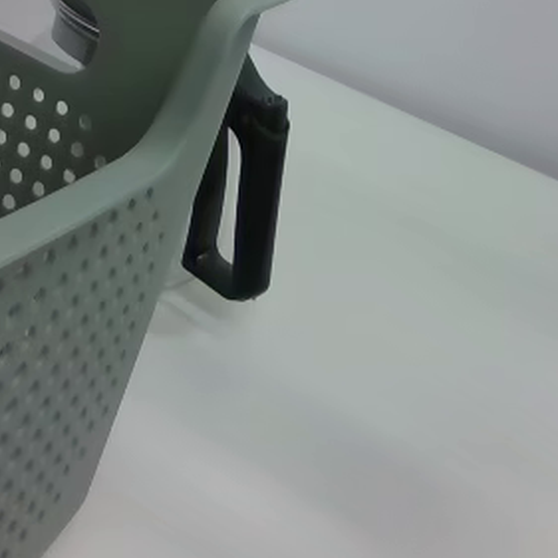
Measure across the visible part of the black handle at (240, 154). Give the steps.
Physical size ≈ 10.5 cm
Opposite edges: (223, 297), (252, 61)
Apparent size = √((252 − 223)² + (297 − 61)²) = 238 px
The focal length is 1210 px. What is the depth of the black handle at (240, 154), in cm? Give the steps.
Distance = focal length × physical size / apparent size = 1210 × 10.5 / 238 = 53.4 cm
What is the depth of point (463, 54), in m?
0.91
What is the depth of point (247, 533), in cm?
42.4
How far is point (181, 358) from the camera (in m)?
0.51
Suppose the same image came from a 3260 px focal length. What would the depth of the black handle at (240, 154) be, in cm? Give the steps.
Distance = focal length × physical size / apparent size = 3260 × 10.5 / 238 = 143.8 cm
